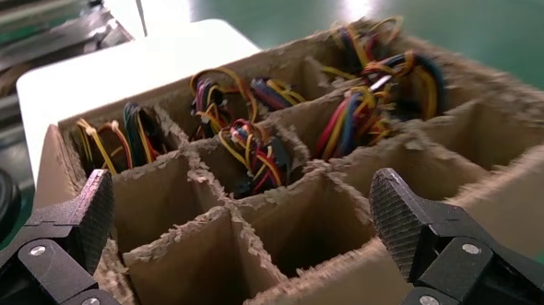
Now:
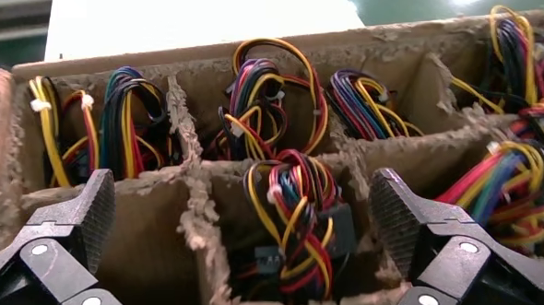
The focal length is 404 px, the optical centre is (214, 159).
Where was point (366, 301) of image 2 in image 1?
[300, 181]
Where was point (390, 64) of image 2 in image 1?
[285, 68]
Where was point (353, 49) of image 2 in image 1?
[260, 65]
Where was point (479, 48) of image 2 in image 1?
[334, 48]
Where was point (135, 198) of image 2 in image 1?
[157, 173]
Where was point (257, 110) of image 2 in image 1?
[213, 106]
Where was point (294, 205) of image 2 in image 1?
[246, 137]
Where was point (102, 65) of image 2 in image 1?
[112, 108]
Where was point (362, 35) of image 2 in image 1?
[263, 55]
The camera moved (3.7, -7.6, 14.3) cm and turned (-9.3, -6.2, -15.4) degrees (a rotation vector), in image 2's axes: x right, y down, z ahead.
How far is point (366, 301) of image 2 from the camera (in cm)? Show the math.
Match in image 1: (300, 181)
Lens distortion: small
Corrected for the turn = (300, 181) rotated by (9.3, 6.2, 15.4) degrees = (346, 144)
Disparity in y = 144 − 301 = -157 px
Pixels from centre = 144 − 159 = -15 px
Depth = (focal length × move down − pixels from centre × move ahead) ÷ disparity = (404 × (-7.6) − (-15) × 14.3) ÷ (-157) = (-3070.4 − (-214.5)) ÷ (-157) = -2855.9 ÷ (-157) = 18.2 cm
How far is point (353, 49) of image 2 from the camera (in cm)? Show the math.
Match in image 1: (260, 65)
Lens distortion: small
Corrected for the turn = (260, 65) rotated by (9.3, 6.2, 15.4) degrees = (343, 14)
Disparity in y = 14 − 49 = -35 px
Pixels from centre = 14 − 159 = -145 px
Depth = (focal length × move down − pixels from centre × move ahead) ÷ disparity = (404 × (-7.6) − (-145) × 14.3) ÷ (-35) = (-3070.4 − (-2073.5)) ÷ (-35) = -996.9 ÷ (-35) = 28.5 cm
